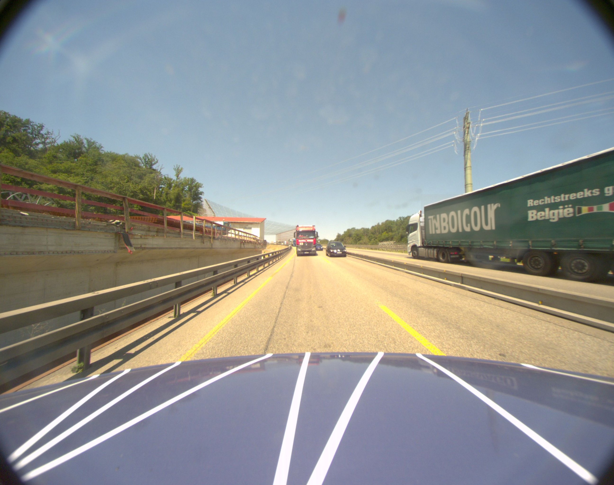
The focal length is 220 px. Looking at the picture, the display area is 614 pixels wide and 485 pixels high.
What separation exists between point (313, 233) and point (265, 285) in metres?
20.2

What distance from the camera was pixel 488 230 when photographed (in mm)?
10577

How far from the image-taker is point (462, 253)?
41.0ft

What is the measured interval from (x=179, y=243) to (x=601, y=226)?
18756 millimetres

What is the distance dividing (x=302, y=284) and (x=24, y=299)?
906 centimetres

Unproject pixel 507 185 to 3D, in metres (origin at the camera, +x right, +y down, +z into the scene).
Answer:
(8.76, -2.61, 9.45)

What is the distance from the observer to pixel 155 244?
1172cm

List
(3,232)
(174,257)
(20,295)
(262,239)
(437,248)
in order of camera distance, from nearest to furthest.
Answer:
(3,232), (20,295), (174,257), (437,248), (262,239)

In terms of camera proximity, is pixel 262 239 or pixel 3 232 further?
pixel 262 239

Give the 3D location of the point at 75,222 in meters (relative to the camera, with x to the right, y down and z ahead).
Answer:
(-8.06, -0.77, 7.46)

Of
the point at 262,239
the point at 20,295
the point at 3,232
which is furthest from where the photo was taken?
the point at 262,239

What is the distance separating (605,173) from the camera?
638 centimetres

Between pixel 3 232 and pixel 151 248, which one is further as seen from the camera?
pixel 151 248

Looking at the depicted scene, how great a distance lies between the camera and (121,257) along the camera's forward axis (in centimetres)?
990

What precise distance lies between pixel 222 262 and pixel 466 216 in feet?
76.2

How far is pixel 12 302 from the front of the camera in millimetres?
6656

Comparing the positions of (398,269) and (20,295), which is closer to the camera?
(20,295)

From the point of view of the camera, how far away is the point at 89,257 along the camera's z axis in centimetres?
802

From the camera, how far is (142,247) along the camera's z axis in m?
10.7

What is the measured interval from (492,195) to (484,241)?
2.20 meters

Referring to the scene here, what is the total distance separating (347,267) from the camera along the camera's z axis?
14.3m

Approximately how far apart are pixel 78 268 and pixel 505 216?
58.9ft

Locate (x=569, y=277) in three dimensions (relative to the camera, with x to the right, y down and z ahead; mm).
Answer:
(8965, 1118, 7408)
